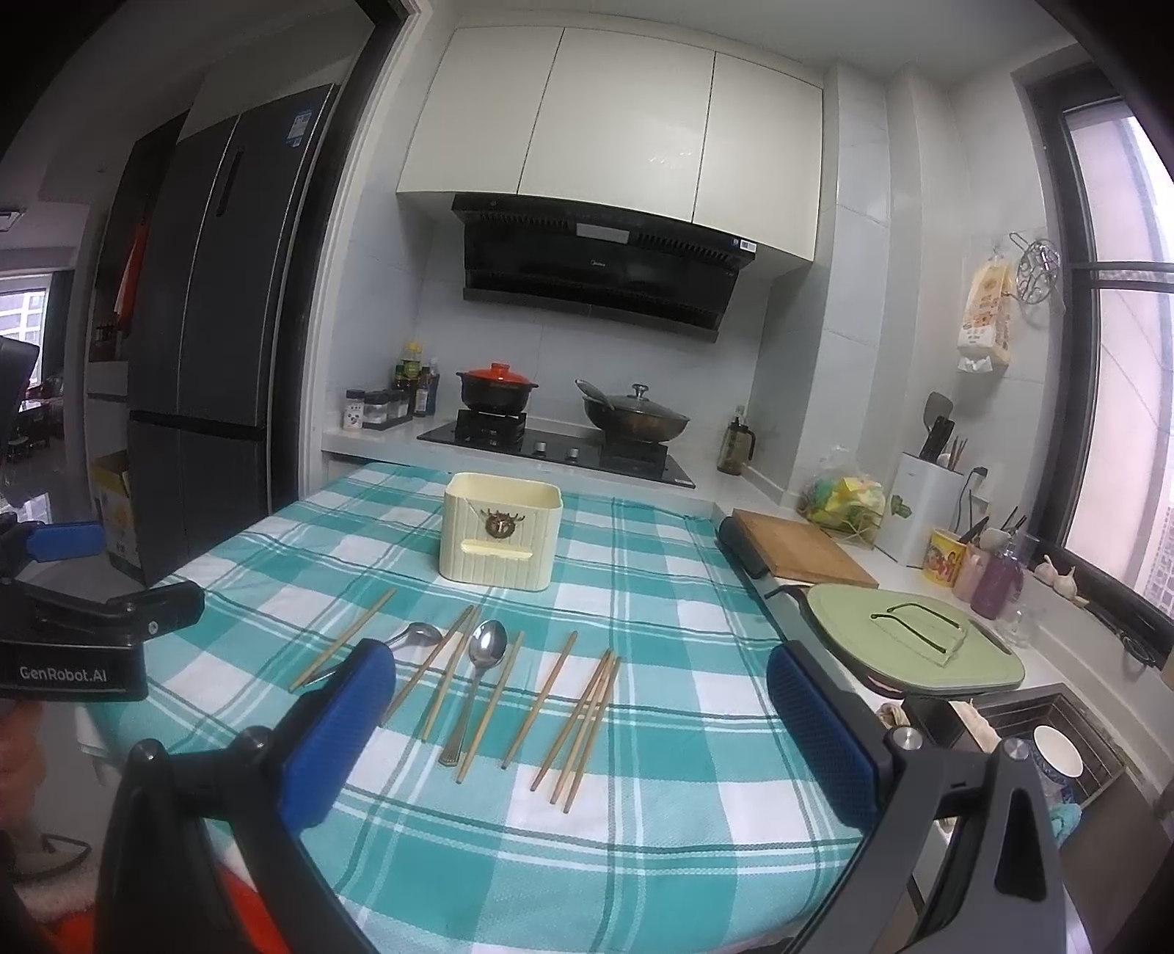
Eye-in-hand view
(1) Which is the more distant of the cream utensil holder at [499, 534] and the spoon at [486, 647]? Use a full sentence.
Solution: In this photo, of the cream utensil holder at [499, 534] and the spoon at [486, 647], the more distant one is the cream utensil holder.
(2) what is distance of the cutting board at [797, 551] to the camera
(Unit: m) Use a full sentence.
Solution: The depth of the cutting board at [797, 551] is 0.74 m.
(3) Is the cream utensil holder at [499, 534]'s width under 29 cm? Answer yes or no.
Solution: yes
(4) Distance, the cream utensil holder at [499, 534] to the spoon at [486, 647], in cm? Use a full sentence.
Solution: The distance of the cream utensil holder at [499, 534] from the spoon at [486, 647] is about 17 cm.
